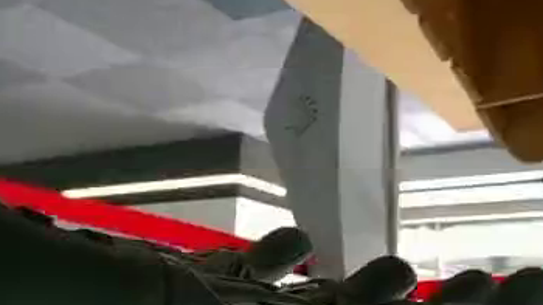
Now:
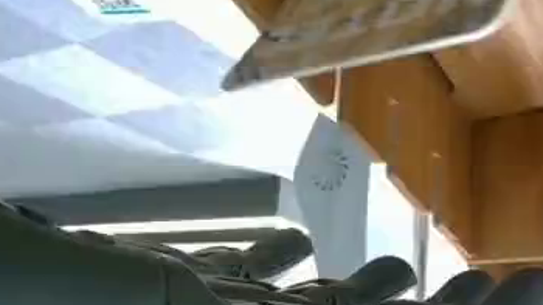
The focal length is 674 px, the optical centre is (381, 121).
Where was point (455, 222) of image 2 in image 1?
[469, 70]
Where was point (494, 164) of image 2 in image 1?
[498, 28]
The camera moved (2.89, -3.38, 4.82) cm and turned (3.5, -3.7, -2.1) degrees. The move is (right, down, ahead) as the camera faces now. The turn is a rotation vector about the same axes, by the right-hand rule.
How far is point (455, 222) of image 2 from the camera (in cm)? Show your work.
Same point in image 1: (469, 70)
Lens distortion: small
Without the rotation = (469, 70) rotated by (-3.5, 3.7, 2.1) degrees = (514, 115)
Parallax in y = 115 - 222 = -107 px
Pixels from centre = 115 - 121 = -6 px
Depth = (focal length × move down - pixels from centre × move ahead) / parallax = (674 × (-3.38) - (-6) × 4.82) / (-107) = (-2278.12 - (-28.92)) / (-107) = -2249.2 / (-107) = 21.0 cm
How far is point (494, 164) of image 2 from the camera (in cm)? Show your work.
Same point in image 1: (498, 28)
Lens distortion: small
Without the rotation = (498, 28) rotated by (-3.5, 3.7, 2.1) degrees = (545, 74)
Parallax in y = 74 - 164 = -90 px
Pixels from centre = 74 - 121 = -47 px
Depth = (focal length × move down - pixels from centre × move ahead) / parallax = (674 × (-3.38) - (-47) × 4.82) / (-90) = (-2278.12 - (-226.54)) / (-90) = -2051.58 / (-90) = 22.8 cm
